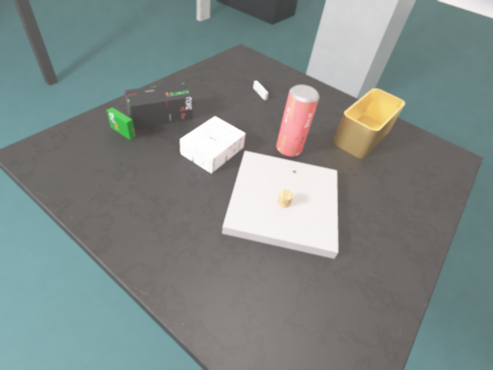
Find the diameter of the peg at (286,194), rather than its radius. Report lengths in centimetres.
2.3 centimetres

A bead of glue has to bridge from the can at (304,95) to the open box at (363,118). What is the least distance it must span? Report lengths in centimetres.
8.0 centimetres

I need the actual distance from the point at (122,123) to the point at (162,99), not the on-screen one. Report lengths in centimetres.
9.2 centimetres

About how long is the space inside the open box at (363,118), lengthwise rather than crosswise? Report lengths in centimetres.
15.2 centimetres

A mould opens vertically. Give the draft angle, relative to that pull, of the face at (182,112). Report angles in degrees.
0°

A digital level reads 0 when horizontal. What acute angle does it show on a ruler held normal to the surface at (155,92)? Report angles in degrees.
90°

